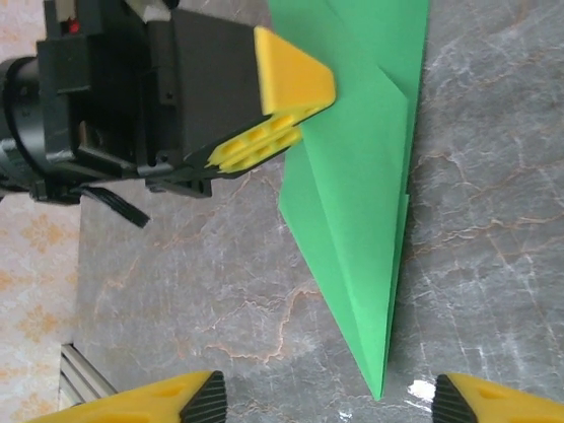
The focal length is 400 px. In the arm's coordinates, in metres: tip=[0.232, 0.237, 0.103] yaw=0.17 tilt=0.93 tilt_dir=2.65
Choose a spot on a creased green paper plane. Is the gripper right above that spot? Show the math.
Creased green paper plane: pixel (343, 198)
Spot straight below the gripper: (493, 339)
Offset right in the image ≈ -0.057 m
Offset up in the image ≈ 0.059 m
Image right, in the arm's axes = (cos(yaw), sin(yaw)) = (cos(0.17), sin(0.17)) = (0.986, 0.169)
Image up, in the arm's axes = (-sin(yaw), cos(yaw)) = (-0.169, 0.986)
Move = offset right · image right + offset up · image up = -0.057 · (0.986, 0.169) + 0.059 · (-0.169, 0.986) = (-0.066, 0.049) m
Target = tip + move = (0.232, 0.237) + (-0.066, 0.049) = (0.166, 0.286) m
Distance to move = √((-0.066)² + 0.049²) = 0.082 m
Lined up (within 0.02 m)? 0.082 ≥ 0.02, so no
